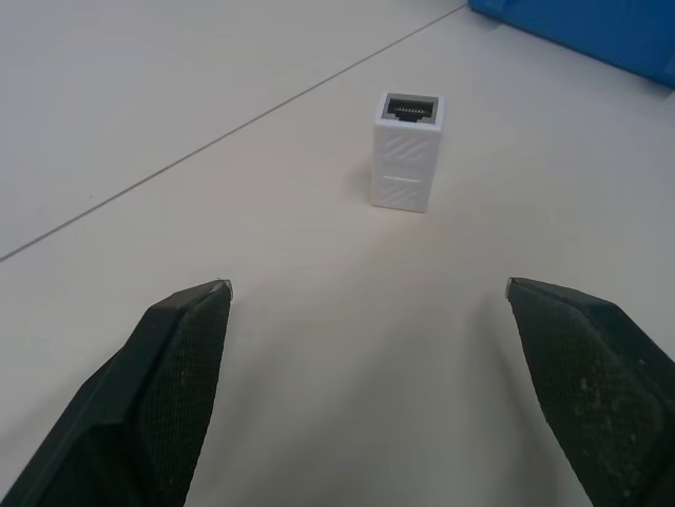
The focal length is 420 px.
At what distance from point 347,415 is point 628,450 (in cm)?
6.1

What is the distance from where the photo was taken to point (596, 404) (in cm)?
6.8

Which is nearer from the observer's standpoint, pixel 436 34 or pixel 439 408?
pixel 439 408

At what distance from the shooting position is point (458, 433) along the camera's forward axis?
0.101 m

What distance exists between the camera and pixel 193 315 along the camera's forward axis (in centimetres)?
7.7

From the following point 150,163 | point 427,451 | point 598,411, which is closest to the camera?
point 598,411

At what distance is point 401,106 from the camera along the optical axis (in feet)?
0.425

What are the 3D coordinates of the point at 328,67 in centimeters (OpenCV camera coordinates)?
(-0.5, -9.6, 21.1)

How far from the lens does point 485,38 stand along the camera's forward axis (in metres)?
0.227

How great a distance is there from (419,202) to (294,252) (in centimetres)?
4.7

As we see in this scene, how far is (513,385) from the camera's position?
0.106 meters

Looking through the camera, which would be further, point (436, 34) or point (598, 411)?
point (436, 34)

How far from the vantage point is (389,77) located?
20.3 centimetres

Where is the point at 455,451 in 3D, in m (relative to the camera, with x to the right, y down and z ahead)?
(0.028, 0.047, 0.099)

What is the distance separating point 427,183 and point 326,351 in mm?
63

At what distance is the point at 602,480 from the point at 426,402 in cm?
4.6

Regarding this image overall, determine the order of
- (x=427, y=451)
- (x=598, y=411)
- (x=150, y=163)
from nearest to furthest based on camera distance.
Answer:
(x=598, y=411), (x=427, y=451), (x=150, y=163)

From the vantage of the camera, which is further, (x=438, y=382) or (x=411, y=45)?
(x=411, y=45)

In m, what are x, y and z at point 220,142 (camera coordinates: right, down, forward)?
(-0.050, -0.048, 0.177)

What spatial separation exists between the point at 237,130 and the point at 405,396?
13.2 centimetres

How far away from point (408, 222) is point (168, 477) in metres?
0.107

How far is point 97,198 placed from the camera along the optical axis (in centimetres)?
16.0

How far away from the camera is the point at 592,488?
6.8 cm
